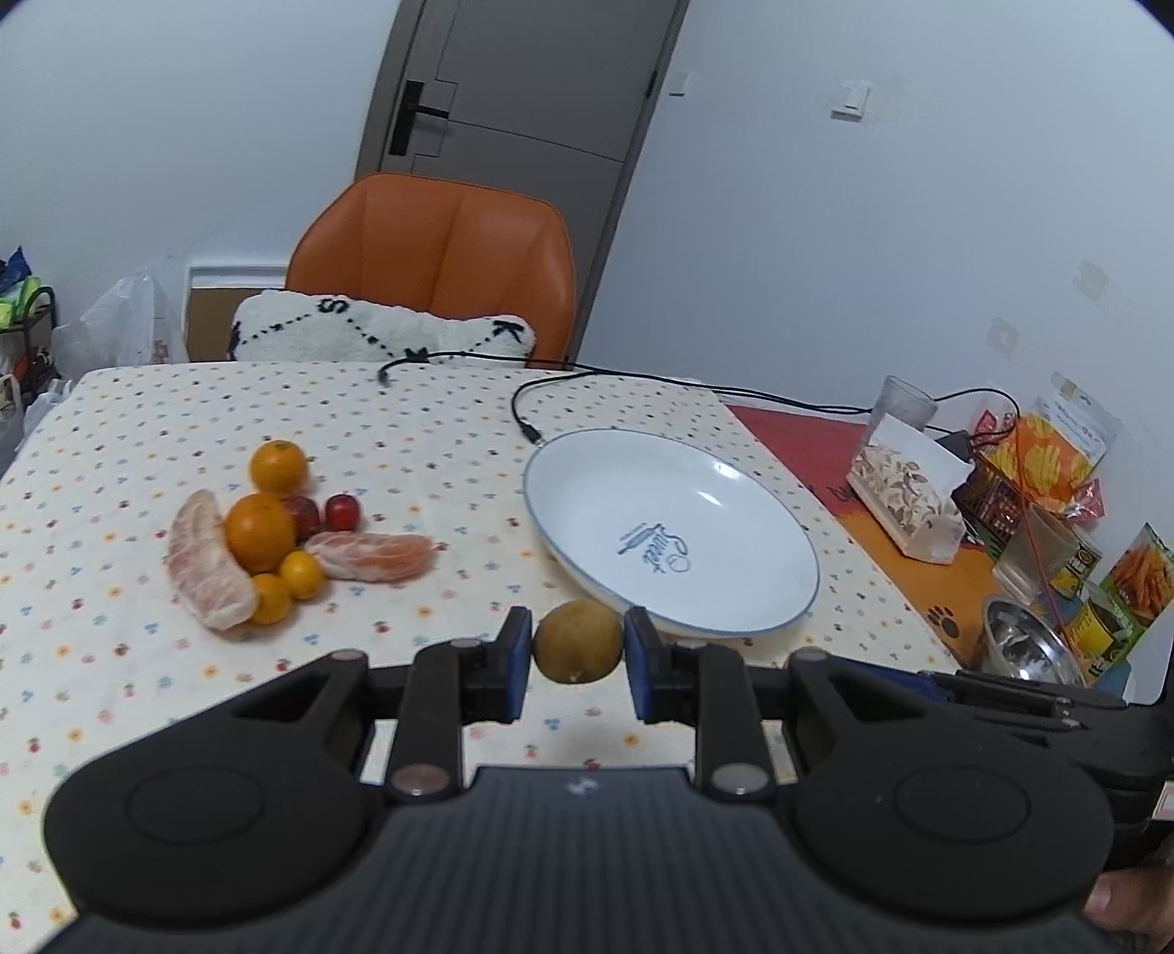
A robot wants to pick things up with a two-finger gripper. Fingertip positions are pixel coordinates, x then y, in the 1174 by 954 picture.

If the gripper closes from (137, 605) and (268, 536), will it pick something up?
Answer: No

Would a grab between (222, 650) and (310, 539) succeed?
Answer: Yes

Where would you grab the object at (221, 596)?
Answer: [[183, 622], [304, 538]]

